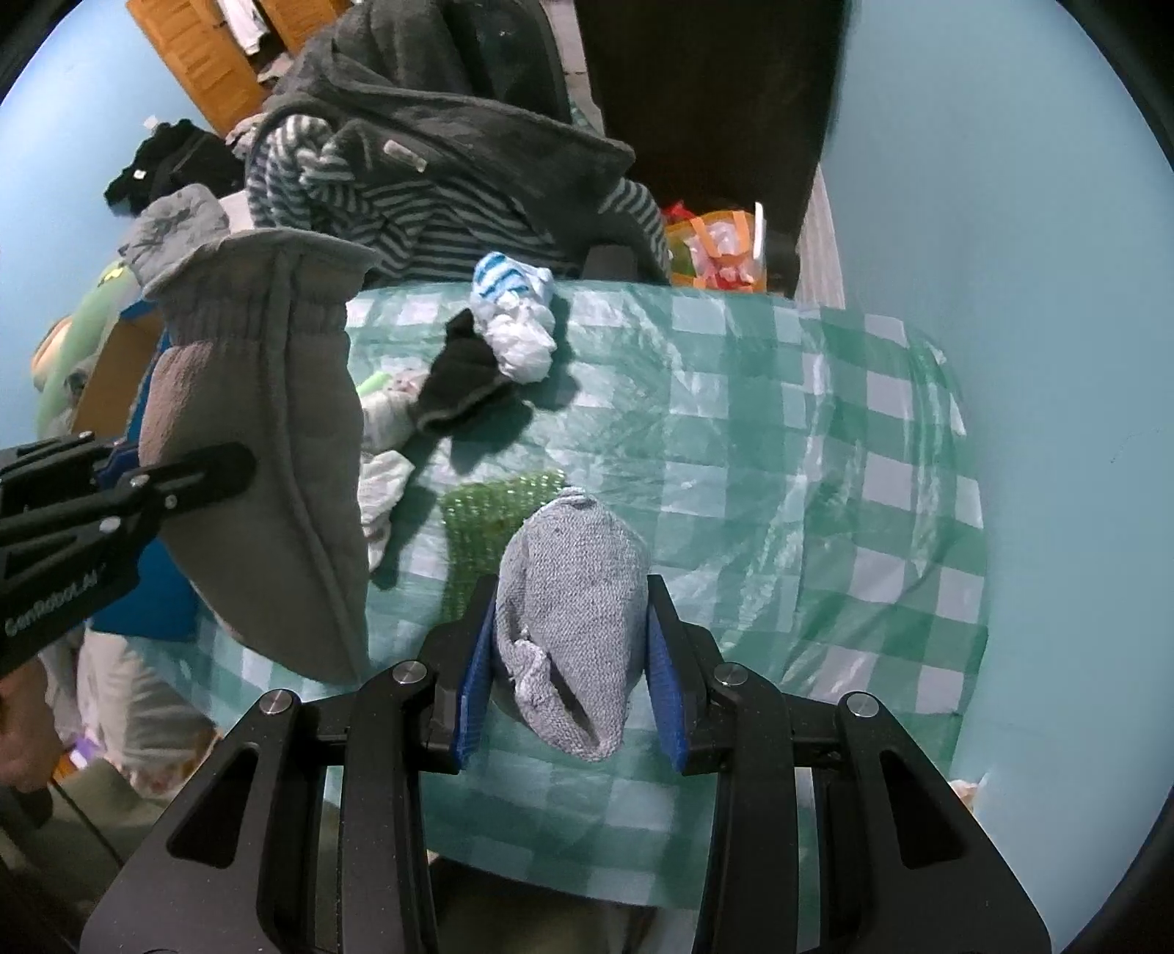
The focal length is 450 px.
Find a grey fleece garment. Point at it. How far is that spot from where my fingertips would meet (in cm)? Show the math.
Where the fingertips would meet: at (572, 600), depth ≈ 12.9 cm
Grey fleece garment: at (572, 581), depth ≈ 9.3 cm
Forward = object depth - fingertip depth = 9.3 - 12.9 = -3.6 cm
Right of the fingertips ≈ 0.0 cm
Down from the fingertips ≈ -1.4 cm
Distance = sqrt(forward^2 + right^2 + down^2) = sqrt((-3.6)^2 + 0.0^2 + (-1.4)^2) = 3.9 cm
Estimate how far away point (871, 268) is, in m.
0.461
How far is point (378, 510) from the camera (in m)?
0.244
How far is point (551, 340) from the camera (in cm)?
25.8
